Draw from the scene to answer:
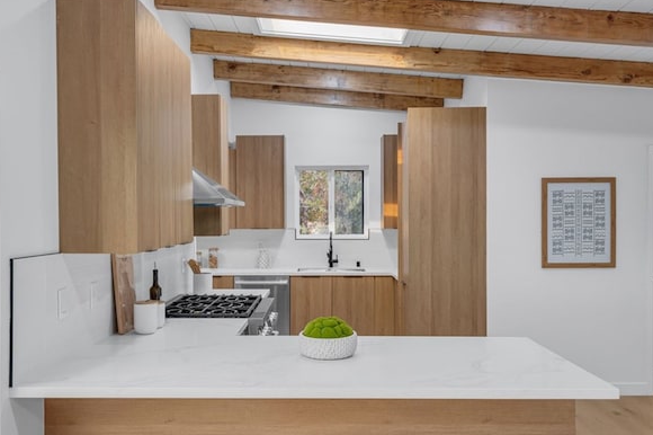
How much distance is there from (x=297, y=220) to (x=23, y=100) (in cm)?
466

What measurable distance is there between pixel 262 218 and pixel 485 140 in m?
2.66

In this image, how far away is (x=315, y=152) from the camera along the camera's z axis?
6400 millimetres

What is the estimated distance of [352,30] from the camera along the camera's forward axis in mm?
4223

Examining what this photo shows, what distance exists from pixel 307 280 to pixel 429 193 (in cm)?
183

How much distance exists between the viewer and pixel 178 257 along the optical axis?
4.03 metres

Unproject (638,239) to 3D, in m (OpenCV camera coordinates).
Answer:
(2.63, 0.19, 4.53)

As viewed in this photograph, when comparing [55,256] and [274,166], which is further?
[274,166]

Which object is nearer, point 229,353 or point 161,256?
point 229,353

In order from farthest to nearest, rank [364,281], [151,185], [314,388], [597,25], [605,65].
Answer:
[364,281], [605,65], [597,25], [151,185], [314,388]

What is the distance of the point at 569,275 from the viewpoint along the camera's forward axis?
4.55m

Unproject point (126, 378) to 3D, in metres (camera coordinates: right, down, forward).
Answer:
(-0.73, 0.58, 1.91)

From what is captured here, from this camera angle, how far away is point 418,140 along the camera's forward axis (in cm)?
456

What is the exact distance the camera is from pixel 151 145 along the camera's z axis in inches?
87.2

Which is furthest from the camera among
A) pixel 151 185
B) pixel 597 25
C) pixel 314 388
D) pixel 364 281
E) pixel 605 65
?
pixel 364 281

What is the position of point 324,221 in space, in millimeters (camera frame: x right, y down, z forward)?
(-22, 49, 6524)

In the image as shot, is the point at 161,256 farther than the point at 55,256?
Yes

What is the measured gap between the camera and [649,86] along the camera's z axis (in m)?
4.05

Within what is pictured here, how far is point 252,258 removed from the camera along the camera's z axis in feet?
20.8

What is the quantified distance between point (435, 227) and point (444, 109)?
1.00 m

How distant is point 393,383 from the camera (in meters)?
1.85

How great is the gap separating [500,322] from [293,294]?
219 centimetres

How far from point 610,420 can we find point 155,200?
3.64 meters
